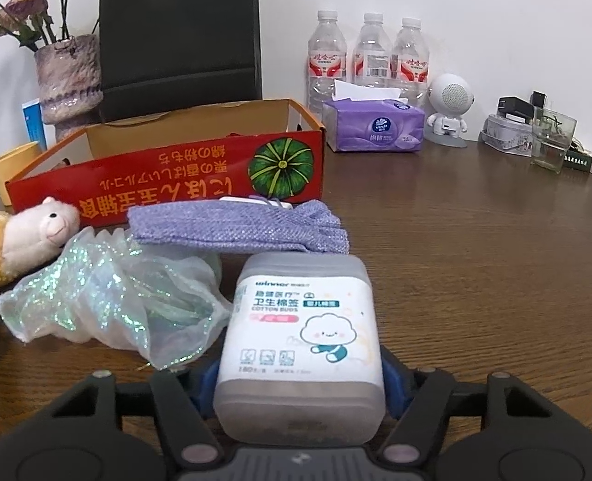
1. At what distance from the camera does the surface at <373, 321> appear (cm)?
From the lens, the surface at <373, 321> is about 12.2 cm away.
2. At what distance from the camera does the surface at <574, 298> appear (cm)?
From the lens, the surface at <574, 298> is about 19.8 cm away.
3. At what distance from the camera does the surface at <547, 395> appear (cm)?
From the lens, the surface at <547, 395> is about 13.3 cm away.
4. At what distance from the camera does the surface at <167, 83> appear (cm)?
From the lens, the surface at <167, 83> is about 45.8 cm away.
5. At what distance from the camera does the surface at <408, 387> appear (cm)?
From the lens, the surface at <408, 387> is about 9.1 cm away.
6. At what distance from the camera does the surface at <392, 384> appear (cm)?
From the lens, the surface at <392, 384> is about 9.9 cm away.
